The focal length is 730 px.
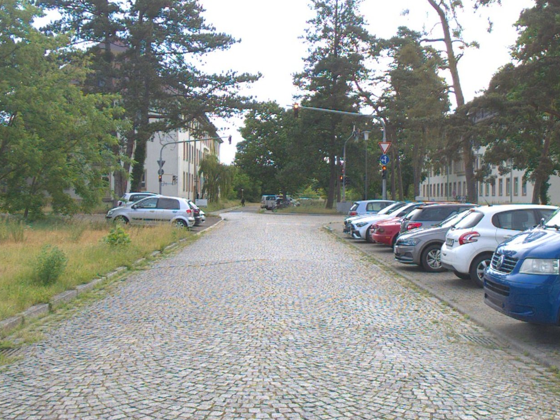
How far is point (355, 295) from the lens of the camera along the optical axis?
11591 millimetres

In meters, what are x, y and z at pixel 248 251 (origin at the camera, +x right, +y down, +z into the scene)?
(-0.88, 1.10, 20.20)

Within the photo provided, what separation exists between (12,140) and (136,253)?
12.7m

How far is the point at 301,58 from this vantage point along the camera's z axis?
76.2 m

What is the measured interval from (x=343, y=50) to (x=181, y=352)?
70.9 meters

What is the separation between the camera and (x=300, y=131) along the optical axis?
72.9 m

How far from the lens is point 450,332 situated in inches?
351

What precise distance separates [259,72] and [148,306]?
43.8 meters

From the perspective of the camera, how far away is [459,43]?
169 ft

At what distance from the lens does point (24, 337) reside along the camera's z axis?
853cm

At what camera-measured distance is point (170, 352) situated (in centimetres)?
722

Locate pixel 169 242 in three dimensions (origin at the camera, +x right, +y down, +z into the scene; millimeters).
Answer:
(-3552, 983, 23454)

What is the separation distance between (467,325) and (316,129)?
63012 mm

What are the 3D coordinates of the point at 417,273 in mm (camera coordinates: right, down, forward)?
(2997, 1302, 15872)

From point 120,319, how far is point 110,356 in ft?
7.44

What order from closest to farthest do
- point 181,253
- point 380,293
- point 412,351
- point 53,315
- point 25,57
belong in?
1. point 412,351
2. point 53,315
3. point 380,293
4. point 181,253
5. point 25,57

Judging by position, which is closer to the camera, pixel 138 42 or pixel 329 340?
pixel 329 340

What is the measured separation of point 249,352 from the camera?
733 centimetres

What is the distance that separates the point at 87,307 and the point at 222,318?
263 centimetres

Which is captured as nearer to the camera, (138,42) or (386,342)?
(386,342)

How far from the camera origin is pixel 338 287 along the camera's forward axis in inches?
493

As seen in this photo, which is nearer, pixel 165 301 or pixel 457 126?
pixel 165 301

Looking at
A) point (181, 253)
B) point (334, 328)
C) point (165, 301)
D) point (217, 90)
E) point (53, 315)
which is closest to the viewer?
point (334, 328)
